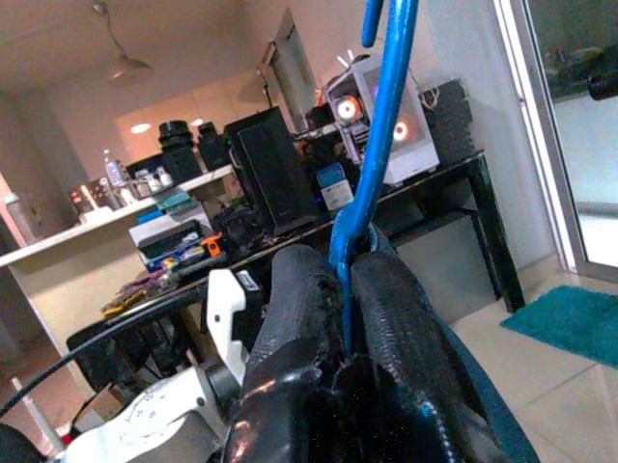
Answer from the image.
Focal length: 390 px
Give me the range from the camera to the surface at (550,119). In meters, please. 1.483 meters or so.
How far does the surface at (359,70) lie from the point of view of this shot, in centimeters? That's 134.1 centimeters.
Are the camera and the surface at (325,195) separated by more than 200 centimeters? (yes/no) No.
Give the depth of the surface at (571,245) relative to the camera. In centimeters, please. Around 160.9 centimeters.
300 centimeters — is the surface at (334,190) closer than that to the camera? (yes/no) Yes.
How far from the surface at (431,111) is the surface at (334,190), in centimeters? Around 44.6 centimeters.
